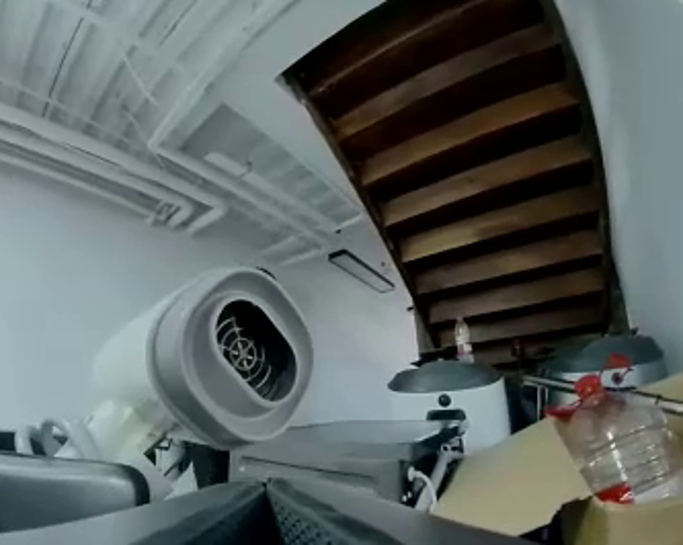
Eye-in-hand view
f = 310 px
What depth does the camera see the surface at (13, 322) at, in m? 1.05
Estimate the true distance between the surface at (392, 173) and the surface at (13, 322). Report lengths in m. 2.19
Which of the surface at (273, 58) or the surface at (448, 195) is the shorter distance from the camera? surface at (273, 58)
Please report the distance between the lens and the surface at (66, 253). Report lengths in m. 1.41
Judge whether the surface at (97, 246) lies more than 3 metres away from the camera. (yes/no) No
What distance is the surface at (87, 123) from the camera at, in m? 1.42
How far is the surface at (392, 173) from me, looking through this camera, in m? 1.66
